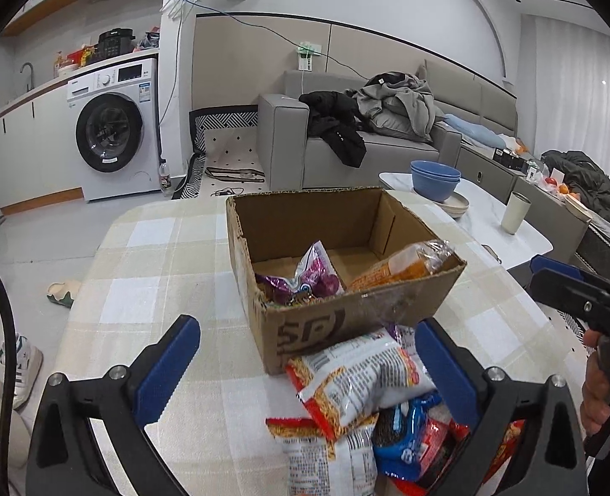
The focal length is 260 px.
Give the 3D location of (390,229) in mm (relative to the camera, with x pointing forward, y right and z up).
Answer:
(414, 142, 31)

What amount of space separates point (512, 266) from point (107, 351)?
1141 mm

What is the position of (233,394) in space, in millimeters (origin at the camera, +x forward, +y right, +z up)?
(247, -80, -163)

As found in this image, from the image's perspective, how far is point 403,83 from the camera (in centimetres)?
211.4

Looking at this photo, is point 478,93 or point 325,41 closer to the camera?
point 325,41

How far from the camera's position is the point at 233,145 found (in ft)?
8.50

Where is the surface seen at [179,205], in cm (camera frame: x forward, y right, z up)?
(58.0, -30.8, 10.3)

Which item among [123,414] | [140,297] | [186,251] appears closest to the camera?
[123,414]

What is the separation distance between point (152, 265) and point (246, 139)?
253.1 centimetres

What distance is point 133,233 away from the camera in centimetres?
46.8

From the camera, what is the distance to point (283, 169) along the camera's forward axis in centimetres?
178.8

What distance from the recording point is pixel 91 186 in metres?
1.64

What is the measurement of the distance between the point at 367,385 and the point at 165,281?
0.34 meters

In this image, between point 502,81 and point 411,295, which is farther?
point 502,81

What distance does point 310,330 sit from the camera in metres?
0.23

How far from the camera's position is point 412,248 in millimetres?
283

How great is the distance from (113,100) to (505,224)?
2.55 metres

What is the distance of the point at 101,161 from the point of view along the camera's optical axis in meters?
1.49

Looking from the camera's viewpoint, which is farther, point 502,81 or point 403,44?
point 502,81

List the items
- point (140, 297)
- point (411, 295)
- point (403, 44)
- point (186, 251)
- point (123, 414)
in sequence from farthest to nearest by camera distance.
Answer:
point (403, 44)
point (186, 251)
point (140, 297)
point (411, 295)
point (123, 414)

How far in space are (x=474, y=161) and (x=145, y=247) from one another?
2207 millimetres

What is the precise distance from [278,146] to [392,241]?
1472 millimetres

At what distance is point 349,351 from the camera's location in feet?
0.75
